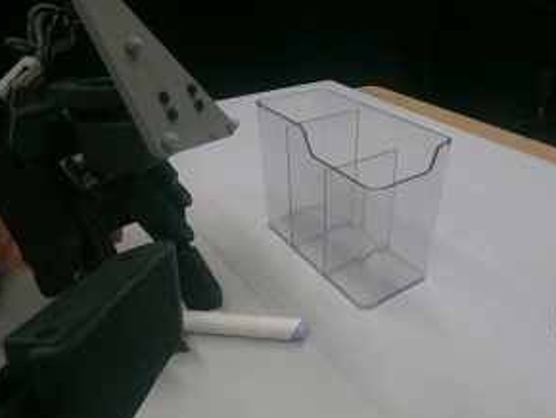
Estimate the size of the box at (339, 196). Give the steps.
True size ≈ 12.4 cm
Edge pixels: (325, 275), (358, 101)
Size in the image = sqrt((358 - 325)^2 + (275 - 101)^2) = 177 px
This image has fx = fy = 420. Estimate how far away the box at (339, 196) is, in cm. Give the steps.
Distance = focal length * true size / size in the image = 420 * 12.4 / 177 = 29.4 cm
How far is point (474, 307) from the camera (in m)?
0.271
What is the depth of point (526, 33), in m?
1.699
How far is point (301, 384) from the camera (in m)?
0.218
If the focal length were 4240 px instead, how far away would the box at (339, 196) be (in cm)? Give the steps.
Distance = focal length * true size / size in the image = 4240 * 12.4 / 177 = 297.0 cm
